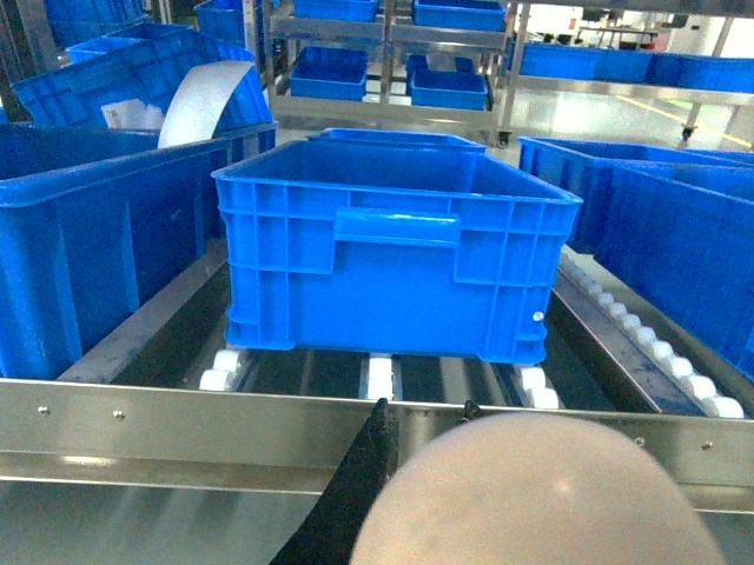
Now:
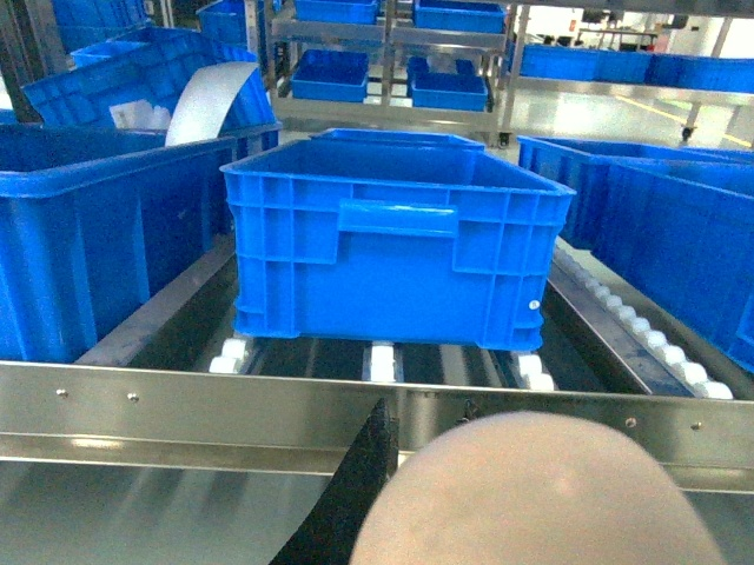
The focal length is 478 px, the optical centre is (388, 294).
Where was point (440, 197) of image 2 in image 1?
[441, 205]
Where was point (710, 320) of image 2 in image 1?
[718, 331]
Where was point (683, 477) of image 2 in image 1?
[693, 495]
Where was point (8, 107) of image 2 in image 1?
[0, 105]
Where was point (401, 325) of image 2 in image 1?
[399, 337]
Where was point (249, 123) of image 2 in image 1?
[245, 122]
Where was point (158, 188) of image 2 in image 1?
[148, 193]
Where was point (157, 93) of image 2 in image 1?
[150, 92]
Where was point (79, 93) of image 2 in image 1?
[70, 91]
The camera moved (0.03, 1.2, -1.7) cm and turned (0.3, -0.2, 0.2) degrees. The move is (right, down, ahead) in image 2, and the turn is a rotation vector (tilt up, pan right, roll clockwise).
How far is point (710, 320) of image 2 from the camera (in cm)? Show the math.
In image 1: (718, 331)
Lens distortion: small
Corrected for the turn = (718, 331) rotated by (-0.3, 0.2, -0.2) degrees = (721, 332)
Disparity in y = 332 - 320 = 12 px
Pixels from centre = 332 - 294 = 38 px
Depth = (focal length * move down - pixels from centre * move ahead) / disparity = (478 * 1.2 - 38 * (-1.7)) / 12 = (573.6 - (-64.6)) / 12 = 638.2 / 12 = 53.2 cm
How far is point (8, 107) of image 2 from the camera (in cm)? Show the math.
In image 1: (0, 105)
Lens distortion: small
Corrected for the turn = (0, 105) rotated by (-0.3, 0.2, -0.2) degrees = (3, 110)
Disparity in x = 3 - 8 = -5 px, too small to triangulate
Depth ~ 97.2 cm
